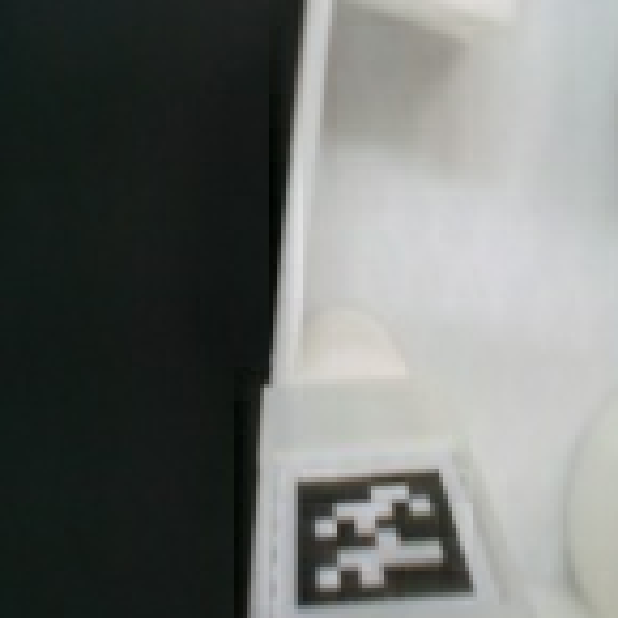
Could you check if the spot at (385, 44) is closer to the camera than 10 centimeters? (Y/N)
N
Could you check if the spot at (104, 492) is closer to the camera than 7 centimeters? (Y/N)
N
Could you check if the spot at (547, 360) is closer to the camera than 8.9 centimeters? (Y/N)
N
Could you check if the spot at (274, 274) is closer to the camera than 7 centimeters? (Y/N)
N
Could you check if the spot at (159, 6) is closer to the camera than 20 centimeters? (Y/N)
Y
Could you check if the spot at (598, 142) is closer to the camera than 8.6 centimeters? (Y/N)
N
